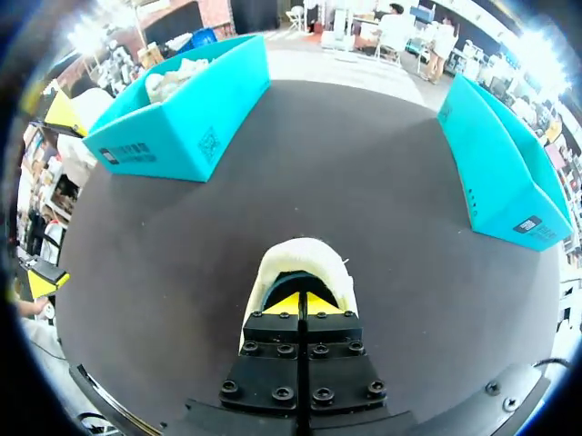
[request] Tell me the distance from the viewpoint to the spot at pixel (416,288). (Unit: cm) Tell me briefly.
[reply] Somewhere near 19.0 cm.
[request] Compare the depth of the spot at pixel (352,252) and the spot at pixel (348,123). Which is farther? Tell me briefly.
[reply] The spot at pixel (348,123) is further.
[request] Estimate the camera's range to the spot at pixel (429,257). (Unit: cm) Tell me briefly.
[reply] 20.4 cm from the camera.
[request] What's the spatial distance between the spot at pixel (367,65) and the spot at pixel (171,288)? (Unit: cm) Tell me briefly.
[reply] ~337.9 cm
[request] In terms of distance from the camera, does the spot at pixel (171,288) exceed the spot at pixel (367,65)? Write 1 for yes and 0 for no.
[reply] 0
[request] Where along the depth axis is the spot at pixel (224,360), counting from the camera? (Unit: cm) Tell me briefly.
[reply] The camera is 16.1 cm from the spot at pixel (224,360).
